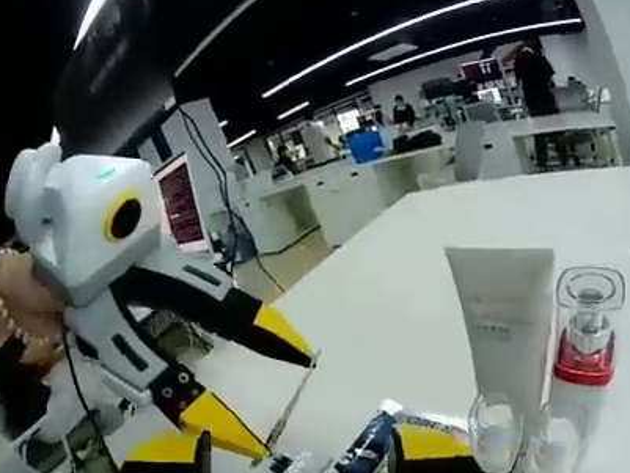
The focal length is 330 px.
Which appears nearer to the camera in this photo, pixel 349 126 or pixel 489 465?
pixel 489 465

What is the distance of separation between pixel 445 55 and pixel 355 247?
5305 millimetres

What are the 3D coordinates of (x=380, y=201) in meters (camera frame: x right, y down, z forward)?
(0.544, -0.293, 2.713)

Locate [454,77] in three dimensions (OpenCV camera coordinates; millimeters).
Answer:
(2279, -2670, 4676)

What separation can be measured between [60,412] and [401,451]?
1.647 metres

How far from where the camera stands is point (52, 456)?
87.7 centimetres

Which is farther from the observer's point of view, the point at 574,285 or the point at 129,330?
the point at 129,330

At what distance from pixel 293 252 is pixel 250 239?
596mm

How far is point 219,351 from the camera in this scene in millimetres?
575

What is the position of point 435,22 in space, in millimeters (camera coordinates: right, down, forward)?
(1966, -3545, 4333)

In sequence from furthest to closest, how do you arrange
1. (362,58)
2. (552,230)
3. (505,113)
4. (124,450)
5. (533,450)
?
(362,58)
(505,113)
(552,230)
(124,450)
(533,450)

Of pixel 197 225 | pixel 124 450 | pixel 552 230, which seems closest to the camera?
pixel 124 450

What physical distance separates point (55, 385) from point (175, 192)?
126.7 centimetres

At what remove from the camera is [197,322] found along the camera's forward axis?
0.662 feet

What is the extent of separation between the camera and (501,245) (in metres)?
0.551

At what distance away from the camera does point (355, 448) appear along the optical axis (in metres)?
0.267

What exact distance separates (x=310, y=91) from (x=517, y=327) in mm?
5803

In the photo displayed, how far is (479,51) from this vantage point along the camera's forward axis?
4.347 metres

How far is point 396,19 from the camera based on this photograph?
3981 millimetres

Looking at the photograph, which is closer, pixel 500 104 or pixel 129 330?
pixel 129 330

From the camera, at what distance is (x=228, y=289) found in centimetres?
20.4

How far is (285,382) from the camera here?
0.419 m

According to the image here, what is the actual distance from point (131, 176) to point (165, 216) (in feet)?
2.253
